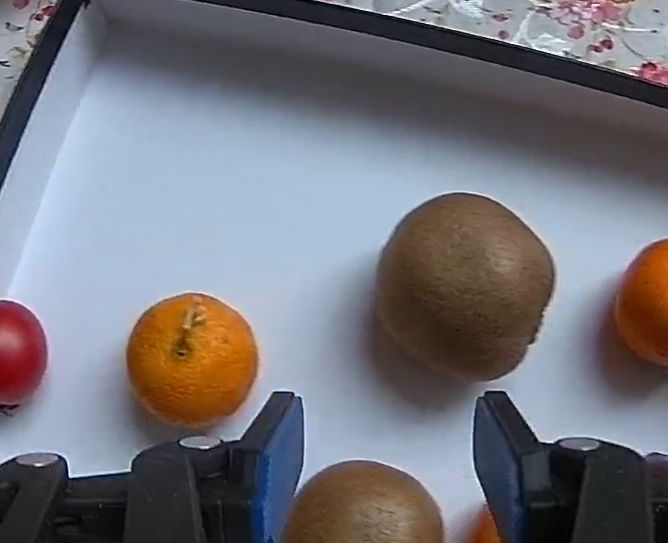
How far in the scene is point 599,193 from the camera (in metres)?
0.254

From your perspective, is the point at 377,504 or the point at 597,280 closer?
the point at 377,504

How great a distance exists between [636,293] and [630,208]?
1.78 inches

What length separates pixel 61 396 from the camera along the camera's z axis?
10.04 inches

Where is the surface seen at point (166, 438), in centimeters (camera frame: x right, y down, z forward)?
(-5.8, 5.7, 24.8)

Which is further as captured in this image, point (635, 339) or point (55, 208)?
point (55, 208)

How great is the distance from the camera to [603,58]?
275 millimetres

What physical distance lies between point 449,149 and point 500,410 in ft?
0.494

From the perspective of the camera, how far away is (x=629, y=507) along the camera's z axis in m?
0.081

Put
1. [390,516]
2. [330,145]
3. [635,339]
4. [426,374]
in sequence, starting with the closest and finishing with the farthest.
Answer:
[390,516] → [635,339] → [426,374] → [330,145]

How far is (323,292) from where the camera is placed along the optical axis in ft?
0.838

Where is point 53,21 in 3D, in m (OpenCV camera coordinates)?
(-0.103, -0.089, 0.249)

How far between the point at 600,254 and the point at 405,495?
0.109 metres

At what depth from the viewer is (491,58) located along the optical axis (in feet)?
0.773

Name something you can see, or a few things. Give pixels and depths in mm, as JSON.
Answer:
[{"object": "white floor", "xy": [223, 174], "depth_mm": 269}, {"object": "red tomato", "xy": [3, 352], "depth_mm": 234}, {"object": "big kiwi", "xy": [464, 285], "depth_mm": 209}]

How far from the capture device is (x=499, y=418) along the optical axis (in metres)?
0.126

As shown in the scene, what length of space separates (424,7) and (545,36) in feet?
0.164

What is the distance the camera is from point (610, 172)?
25.5cm
